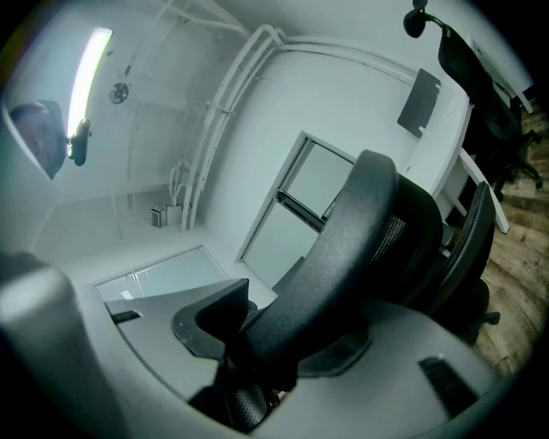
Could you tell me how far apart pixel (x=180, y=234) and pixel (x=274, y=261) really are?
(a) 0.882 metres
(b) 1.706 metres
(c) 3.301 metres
b
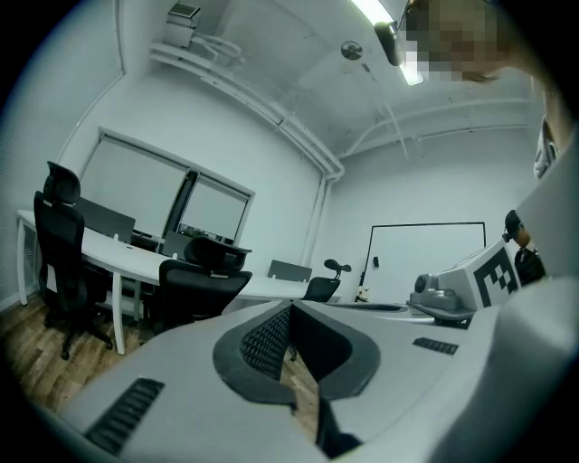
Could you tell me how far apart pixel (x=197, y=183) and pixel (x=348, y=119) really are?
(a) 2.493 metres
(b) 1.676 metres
a
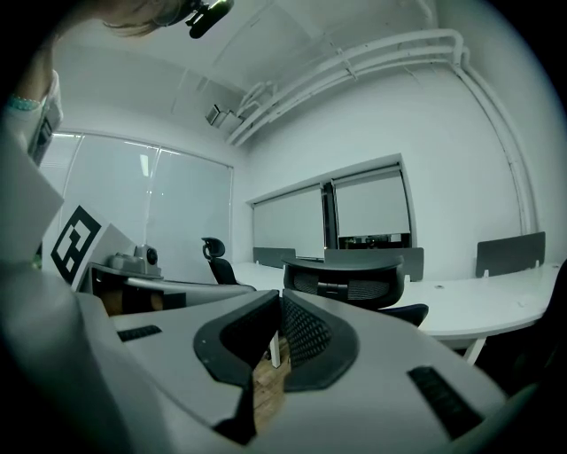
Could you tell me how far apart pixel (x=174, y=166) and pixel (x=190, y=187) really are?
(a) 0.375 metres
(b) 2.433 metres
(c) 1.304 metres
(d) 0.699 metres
a
